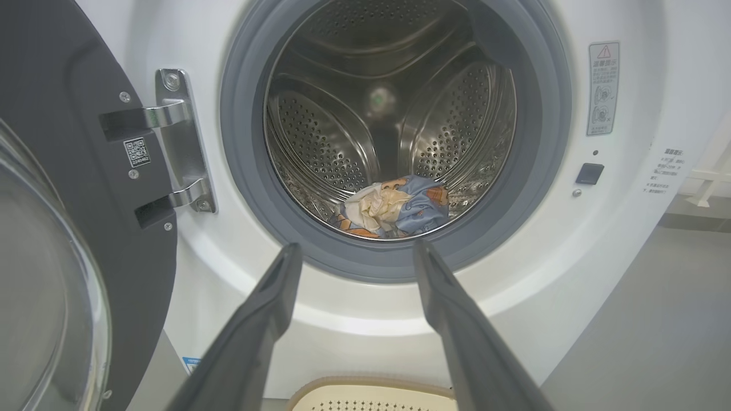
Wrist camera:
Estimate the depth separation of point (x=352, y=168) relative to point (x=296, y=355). 186mm
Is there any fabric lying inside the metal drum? Yes, a small pile of fabric is lying in the drum.
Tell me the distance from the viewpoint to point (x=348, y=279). 340mm
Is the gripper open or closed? The gripper is open.
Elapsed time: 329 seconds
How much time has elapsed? 329 seconds
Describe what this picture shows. A gripper faces an open white front-loading washing machine with a small bundle of blue, cream and orange cloth in its drum, and part of a beige basket is visible below.
